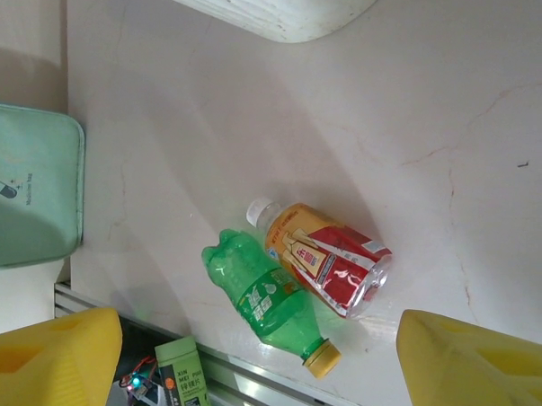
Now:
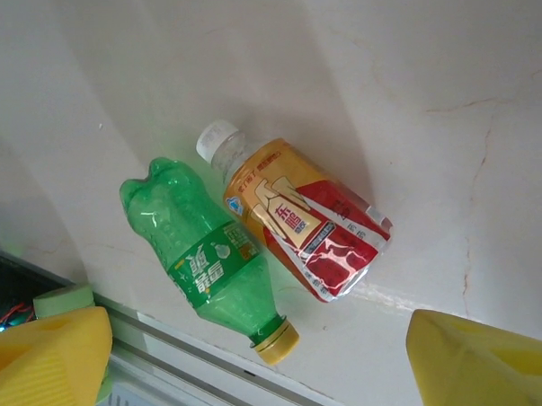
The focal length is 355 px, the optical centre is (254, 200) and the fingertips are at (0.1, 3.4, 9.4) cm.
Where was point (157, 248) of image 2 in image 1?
[228, 292]
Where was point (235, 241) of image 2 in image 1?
[280, 281]
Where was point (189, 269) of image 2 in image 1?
[248, 303]
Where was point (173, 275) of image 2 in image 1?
[240, 310]
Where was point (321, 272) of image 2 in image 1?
[333, 292]
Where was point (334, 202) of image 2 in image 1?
[335, 240]
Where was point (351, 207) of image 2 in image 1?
[348, 242]
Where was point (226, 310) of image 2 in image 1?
[284, 336]
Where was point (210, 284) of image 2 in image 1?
[263, 313]
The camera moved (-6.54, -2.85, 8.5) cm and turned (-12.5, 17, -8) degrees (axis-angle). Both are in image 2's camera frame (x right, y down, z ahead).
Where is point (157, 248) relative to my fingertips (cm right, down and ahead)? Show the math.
In image 1: (228, 292)
Lens distortion: small
Without the rotation = (228, 292) rotated by (12.5, -17, 8) degrees = (111, 204)
Disparity in x = 111 − 157 = -46 px
Pixels from centre = 111 − 254 = -143 px
Depth = (focal length × move right − pixels from centre × move ahead) / disparity = (355 × (-6.54) − (-143) × 8.5) / (-46) = (-2321.7 − (-1215.5)) / (-46) = -1106.2 / (-46) = 24.0 cm
Right of the camera = (x − centre x) × depth / focal length = (157 − 254) × 24.0 / 355 = -6.6 cm
Down from the camera = (y − centre y) × depth / focal length = (248 − 200) × 24.0 / 355 = 3.2 cm
Offset = (right, down, depth) − fingertips = (-6.6, 3.2, 24.0) − (0.1, 3.4, 9.4) = (-6.7, -0.2, 14.6) cm
Between the fingers? no
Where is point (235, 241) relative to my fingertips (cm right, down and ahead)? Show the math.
In image 1: (280, 281)
Lens distortion: small
Without the rotation = (280, 281) rotated by (12.5, -17, 8) degrees = (168, 198)
Disparity in x = 168 − 235 = -67 px
Pixels from centre = 168 − 254 = -86 px
Depth = (focal length × move right − pixels from centre × move ahead) / disparity = (355 × (-6.54) − (-86) × 8.5) / (-67) = (-2321.7 − (-731)) / (-67) = -1590.7 / (-67) = 23.7 cm
Right of the camera = (x − centre x) × depth / focal length = (235 − 254) × 23.7 / 355 = -1.3 cm
Down from the camera = (y − centre y) × depth / focal length = (241 − 200) × 23.7 / 355 = 2.7 cm
Offset = (right, down, depth) − fingertips = (-1.3, 2.7, 23.7) − (0.1, 3.4, 9.4) = (-1.4, -0.7, 14.3) cm
Between the fingers? no
